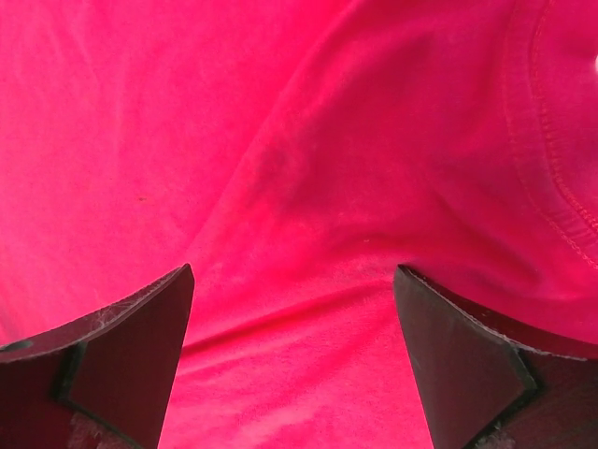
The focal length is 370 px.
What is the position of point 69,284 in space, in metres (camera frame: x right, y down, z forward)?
(-0.177, 0.046, 0.281)

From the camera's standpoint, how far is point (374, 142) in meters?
0.139

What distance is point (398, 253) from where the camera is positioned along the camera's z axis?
148 millimetres

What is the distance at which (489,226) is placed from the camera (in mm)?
129

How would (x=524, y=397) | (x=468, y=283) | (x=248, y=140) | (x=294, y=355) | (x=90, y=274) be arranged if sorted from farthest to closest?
1. (x=90, y=274)
2. (x=294, y=355)
3. (x=248, y=140)
4. (x=468, y=283)
5. (x=524, y=397)

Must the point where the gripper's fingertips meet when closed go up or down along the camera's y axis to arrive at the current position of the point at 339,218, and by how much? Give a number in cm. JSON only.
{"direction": "up", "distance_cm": 2.4}

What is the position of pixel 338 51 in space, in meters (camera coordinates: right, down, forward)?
(0.015, -0.064, 0.135)

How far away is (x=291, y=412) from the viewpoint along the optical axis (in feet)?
0.679

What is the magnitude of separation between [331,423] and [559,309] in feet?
0.417

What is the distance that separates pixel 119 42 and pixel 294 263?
142 millimetres

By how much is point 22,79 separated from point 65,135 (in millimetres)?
47

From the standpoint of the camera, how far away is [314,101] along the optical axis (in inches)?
5.70

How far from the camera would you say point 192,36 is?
0.530 ft

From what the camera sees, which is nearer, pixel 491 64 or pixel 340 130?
pixel 491 64

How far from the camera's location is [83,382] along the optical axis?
74 mm

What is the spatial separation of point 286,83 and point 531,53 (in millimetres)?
85

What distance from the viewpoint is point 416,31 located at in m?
0.121

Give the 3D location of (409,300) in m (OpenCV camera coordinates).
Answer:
(0.041, 0.027, 0.132)

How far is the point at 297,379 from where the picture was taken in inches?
7.72

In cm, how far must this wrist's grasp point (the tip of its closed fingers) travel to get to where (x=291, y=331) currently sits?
5.1

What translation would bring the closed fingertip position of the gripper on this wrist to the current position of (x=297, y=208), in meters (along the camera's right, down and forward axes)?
(0.002, -0.028, 0.014)

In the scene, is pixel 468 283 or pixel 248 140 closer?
pixel 468 283

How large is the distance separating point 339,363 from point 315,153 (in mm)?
102

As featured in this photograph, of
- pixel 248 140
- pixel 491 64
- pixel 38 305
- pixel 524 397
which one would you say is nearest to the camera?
pixel 524 397

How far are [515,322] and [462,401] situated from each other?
24 mm

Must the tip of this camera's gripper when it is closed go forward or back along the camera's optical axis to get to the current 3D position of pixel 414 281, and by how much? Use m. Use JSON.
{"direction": "back", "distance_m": 0.022}

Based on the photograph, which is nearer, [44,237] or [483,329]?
[483,329]
